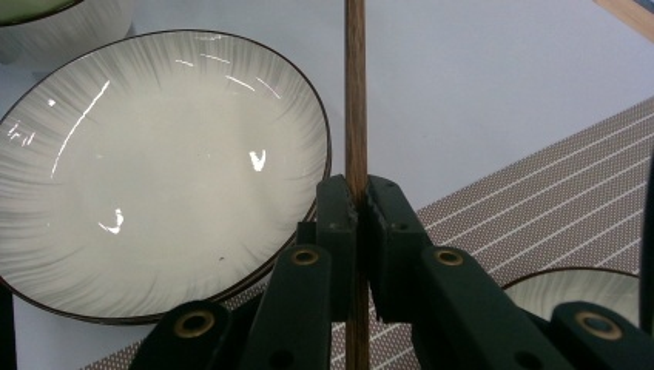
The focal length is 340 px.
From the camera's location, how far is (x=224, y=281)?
0.155m

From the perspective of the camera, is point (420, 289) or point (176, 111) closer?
point (420, 289)

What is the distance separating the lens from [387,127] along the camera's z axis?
23.9 centimetres

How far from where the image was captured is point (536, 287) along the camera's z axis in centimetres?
15.9

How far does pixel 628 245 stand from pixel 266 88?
24.5cm

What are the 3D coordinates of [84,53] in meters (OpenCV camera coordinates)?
(-0.158, -0.086, 0.218)

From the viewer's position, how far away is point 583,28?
301mm

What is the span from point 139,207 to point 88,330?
0.219 ft

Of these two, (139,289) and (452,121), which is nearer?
(139,289)

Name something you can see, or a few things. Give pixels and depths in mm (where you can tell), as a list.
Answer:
- white ribbed plate [155,168]: 205 mm
- chopstick [355,116]

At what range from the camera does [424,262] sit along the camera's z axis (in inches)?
2.67

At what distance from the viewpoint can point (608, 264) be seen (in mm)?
195

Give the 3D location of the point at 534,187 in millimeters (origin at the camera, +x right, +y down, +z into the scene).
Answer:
(137, 2, 219)

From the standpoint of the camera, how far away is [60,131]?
0.656 feet

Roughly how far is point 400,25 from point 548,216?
196 millimetres

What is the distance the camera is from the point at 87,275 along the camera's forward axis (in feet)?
0.532

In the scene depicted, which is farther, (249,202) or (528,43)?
(528,43)

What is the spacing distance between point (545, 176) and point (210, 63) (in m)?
0.239
